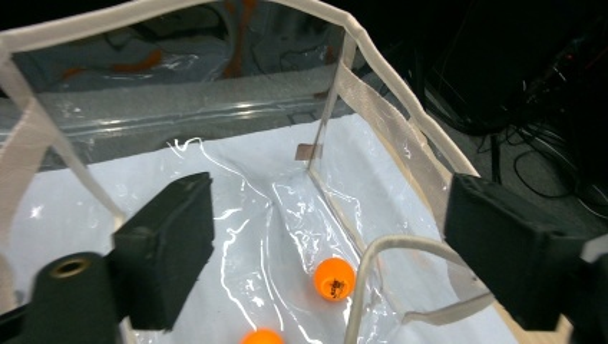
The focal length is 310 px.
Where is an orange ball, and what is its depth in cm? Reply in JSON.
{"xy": [334, 274], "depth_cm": 29.0}
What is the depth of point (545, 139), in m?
1.513
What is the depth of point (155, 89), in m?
0.258
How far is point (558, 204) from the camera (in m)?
1.286
